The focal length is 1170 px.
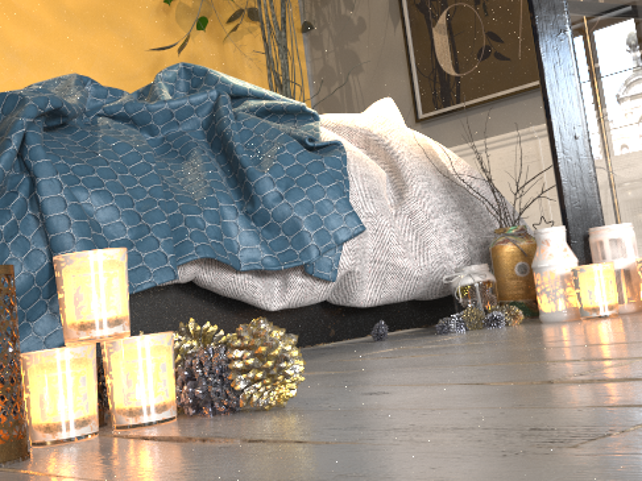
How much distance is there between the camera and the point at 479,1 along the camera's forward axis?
173 inches

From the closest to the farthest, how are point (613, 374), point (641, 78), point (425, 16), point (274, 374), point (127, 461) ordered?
point (127, 461)
point (613, 374)
point (274, 374)
point (641, 78)
point (425, 16)

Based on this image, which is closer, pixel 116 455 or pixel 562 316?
pixel 116 455

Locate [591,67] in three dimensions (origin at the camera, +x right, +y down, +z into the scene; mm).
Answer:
(555, -351, 2349)

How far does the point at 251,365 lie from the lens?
1286 millimetres

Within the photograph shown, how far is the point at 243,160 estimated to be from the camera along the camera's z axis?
2.41 metres

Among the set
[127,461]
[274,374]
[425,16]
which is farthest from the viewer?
[425,16]

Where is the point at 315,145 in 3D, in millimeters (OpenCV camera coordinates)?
(-12, -205, 2531)

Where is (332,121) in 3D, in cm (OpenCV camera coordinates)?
(3, -29, 285)

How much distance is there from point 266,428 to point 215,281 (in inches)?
46.7

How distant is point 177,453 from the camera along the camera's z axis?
108 centimetres

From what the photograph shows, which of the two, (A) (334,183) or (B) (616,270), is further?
(A) (334,183)

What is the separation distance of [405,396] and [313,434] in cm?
25

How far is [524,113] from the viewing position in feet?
14.1

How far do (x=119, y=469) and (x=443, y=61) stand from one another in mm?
3725

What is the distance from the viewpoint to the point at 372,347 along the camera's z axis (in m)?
2.29

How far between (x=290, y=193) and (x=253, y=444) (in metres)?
1.36

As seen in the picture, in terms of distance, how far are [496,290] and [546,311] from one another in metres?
0.21

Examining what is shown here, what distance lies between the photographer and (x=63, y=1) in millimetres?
4652

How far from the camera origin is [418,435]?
955 millimetres

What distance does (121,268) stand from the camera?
1324 mm

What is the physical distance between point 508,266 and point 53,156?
955mm
